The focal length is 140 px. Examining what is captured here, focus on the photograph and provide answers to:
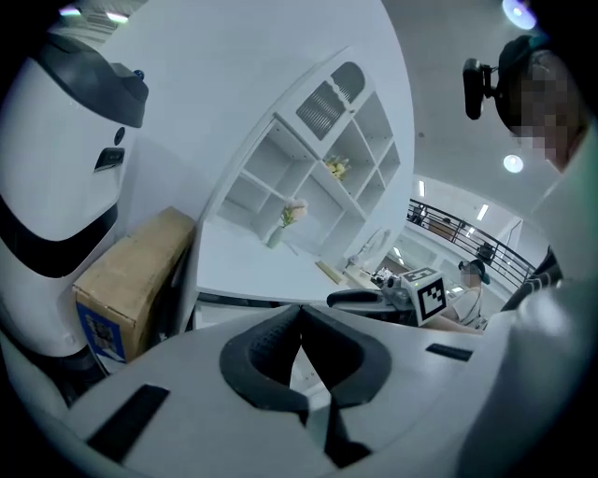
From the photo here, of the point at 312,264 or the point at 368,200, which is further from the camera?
the point at 368,200

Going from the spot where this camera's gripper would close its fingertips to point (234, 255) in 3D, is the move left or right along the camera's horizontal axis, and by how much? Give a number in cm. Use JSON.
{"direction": "left", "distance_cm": 23.6}

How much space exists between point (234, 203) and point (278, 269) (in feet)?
1.62

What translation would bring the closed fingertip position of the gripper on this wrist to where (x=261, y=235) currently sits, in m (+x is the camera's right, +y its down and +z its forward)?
(-0.223, -0.072, 0.658)

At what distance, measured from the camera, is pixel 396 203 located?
1.81 meters

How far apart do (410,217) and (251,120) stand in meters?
4.87

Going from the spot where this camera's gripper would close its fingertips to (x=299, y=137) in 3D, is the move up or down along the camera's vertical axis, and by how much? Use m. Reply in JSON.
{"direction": "up", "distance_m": 0.514}

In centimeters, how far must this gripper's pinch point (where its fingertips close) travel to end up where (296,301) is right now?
39.0

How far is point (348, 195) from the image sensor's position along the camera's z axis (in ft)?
2.93

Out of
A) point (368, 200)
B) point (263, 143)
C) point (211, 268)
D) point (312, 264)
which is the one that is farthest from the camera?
point (368, 200)

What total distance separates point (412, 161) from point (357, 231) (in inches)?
61.16

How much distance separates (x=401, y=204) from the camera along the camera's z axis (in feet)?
6.26

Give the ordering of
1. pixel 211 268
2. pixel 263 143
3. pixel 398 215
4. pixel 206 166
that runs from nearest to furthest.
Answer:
pixel 211 268 → pixel 206 166 → pixel 263 143 → pixel 398 215

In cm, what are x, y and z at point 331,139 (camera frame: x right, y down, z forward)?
(16.0, -50.8, 62.3)

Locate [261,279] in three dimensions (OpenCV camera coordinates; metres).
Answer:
(-0.125, 0.132, 0.438)

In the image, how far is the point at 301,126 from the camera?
0.53 metres

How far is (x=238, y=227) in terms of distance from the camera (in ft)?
2.36

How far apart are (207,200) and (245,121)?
18.73 inches

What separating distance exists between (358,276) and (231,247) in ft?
5.97

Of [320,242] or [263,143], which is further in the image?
[320,242]

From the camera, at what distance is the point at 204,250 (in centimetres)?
37.3

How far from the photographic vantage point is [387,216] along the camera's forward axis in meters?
1.81

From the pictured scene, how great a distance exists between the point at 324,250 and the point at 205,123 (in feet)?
4.27

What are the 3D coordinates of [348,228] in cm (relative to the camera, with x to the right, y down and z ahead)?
(44.4, -9.9, 125.6)

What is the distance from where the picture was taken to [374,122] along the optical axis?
0.82m

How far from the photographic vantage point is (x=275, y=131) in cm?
56.8
